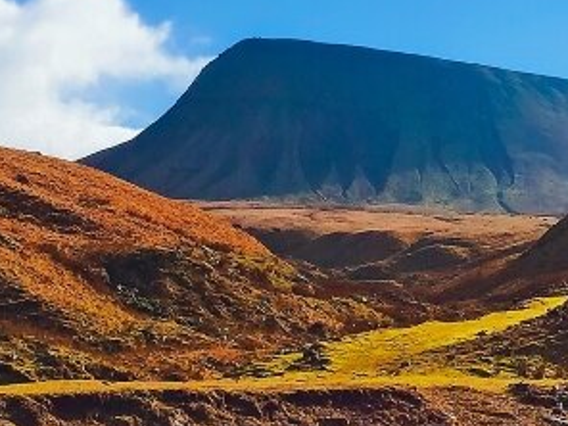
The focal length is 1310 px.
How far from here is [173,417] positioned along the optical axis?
216 feet

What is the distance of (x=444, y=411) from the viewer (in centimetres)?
7192

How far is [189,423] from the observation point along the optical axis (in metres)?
66.1

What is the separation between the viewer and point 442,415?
234ft

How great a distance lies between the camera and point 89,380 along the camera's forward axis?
76.2 m

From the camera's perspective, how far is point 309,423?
68784mm

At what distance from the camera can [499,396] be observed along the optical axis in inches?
2995

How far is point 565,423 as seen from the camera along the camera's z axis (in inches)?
2898
